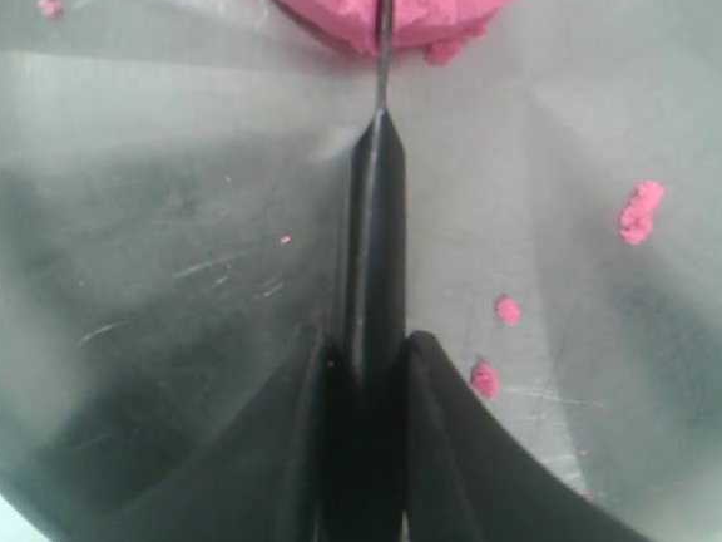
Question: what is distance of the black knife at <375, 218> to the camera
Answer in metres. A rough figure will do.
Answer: Maybe 0.12 metres.

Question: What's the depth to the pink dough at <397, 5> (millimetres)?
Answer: 112 millimetres from the camera.

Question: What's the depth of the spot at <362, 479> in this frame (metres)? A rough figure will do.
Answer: Approximately 0.09 metres.

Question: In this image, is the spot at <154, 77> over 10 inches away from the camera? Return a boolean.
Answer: False

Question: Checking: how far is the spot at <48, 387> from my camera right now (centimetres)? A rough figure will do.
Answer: It's about 12 centimetres away.

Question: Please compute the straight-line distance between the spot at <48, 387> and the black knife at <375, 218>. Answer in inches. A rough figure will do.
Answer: Around 3 inches, point to point.

